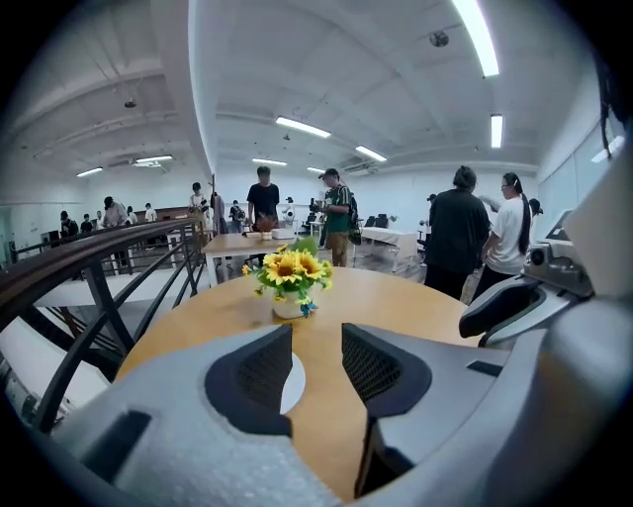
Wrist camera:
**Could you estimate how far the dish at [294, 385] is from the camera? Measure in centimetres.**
19.1 centimetres.

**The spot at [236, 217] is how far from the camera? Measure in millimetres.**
4738 millimetres.

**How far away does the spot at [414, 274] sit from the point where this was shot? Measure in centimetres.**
268.3 centimetres.

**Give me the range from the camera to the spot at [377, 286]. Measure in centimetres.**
57.3 centimetres.

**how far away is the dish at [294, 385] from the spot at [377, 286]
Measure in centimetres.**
47.9 centimetres.

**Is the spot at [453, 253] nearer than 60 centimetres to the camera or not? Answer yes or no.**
No.

